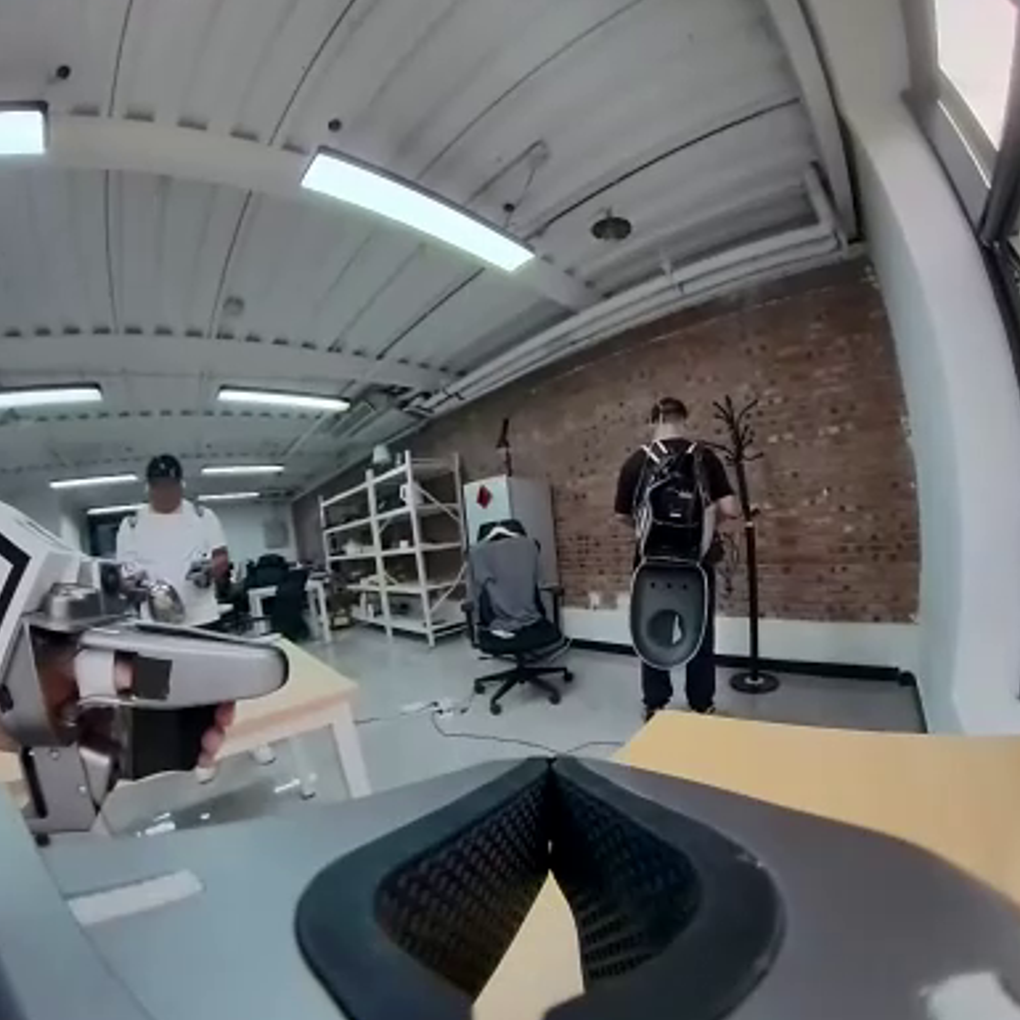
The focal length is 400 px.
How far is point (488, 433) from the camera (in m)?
3.984
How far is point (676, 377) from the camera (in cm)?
264.2
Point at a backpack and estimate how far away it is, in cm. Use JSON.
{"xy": [671, 528], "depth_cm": 169.9}
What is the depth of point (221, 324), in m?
2.290
